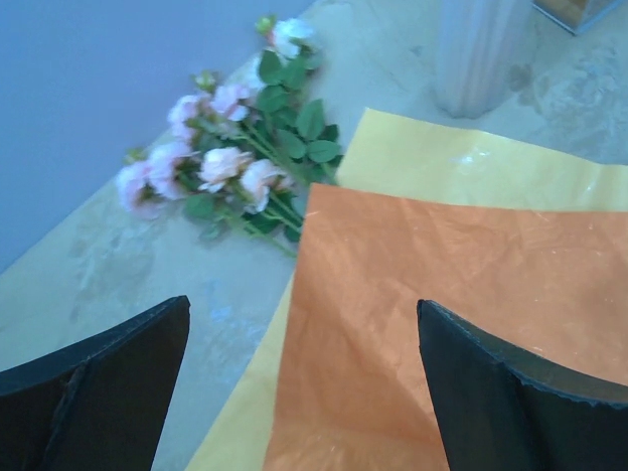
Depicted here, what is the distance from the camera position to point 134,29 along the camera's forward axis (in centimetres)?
46.7

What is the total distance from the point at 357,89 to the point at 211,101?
0.195 meters

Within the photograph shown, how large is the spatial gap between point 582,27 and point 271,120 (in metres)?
0.395

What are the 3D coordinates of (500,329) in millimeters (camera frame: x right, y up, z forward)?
(195, -98, 401)

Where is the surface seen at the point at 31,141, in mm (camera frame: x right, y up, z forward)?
(-350, 116, 491)

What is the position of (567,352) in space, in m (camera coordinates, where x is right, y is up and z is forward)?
(0.252, -0.117, 0.379)

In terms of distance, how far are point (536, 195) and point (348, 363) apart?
0.280 metres

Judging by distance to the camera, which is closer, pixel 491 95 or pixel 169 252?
pixel 491 95

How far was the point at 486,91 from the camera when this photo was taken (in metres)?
0.425

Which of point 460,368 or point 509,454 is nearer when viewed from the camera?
point 509,454

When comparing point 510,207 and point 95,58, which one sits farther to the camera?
point 95,58

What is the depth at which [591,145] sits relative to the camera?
0.431 m

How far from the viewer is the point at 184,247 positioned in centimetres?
53.3

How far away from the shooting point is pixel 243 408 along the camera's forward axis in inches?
17.88

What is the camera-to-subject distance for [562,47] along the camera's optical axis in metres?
0.470

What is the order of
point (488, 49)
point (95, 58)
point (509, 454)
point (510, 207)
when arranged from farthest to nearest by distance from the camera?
point (95, 58), point (510, 207), point (488, 49), point (509, 454)

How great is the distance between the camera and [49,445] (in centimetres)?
7.2

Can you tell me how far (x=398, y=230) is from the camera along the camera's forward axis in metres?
0.447

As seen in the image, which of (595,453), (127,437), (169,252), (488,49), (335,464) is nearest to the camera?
(595,453)

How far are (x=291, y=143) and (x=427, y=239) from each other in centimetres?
20.0

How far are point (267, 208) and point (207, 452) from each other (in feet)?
0.959

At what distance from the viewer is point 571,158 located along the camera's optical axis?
1.422 ft

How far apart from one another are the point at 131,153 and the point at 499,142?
504mm
